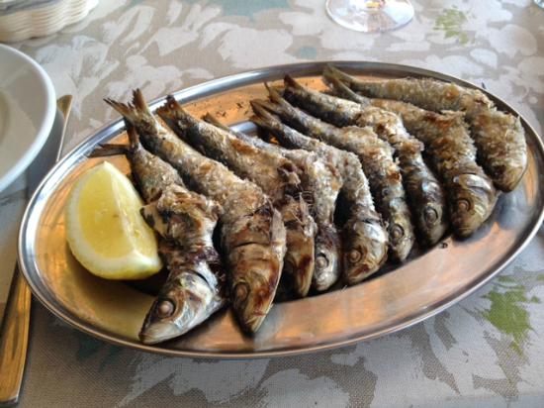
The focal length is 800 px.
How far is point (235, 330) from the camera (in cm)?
42.7
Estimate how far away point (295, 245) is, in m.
0.444
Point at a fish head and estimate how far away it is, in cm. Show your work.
Pixel: (254, 286)
Opposite edges: (248, 333), (259, 246)
Apparent span = √((259 − 248)² + (333 − 246)²) = 88 px
True span ≈ 4.6 cm
Distance = focal length × true span ÷ apparent span = 800 × 4.6 ÷ 88 = 41.8 cm
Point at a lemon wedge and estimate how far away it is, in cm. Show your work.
Pixel: (110, 226)
Opposite edges: (86, 171), (133, 278)
Apparent span = √((133 − 86)² + (278 − 171)²) = 117 px
True span ≈ 6.7 cm
Distance = focal length × true span ÷ apparent span = 800 × 6.7 ÷ 117 = 45.8 cm
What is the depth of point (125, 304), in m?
0.445
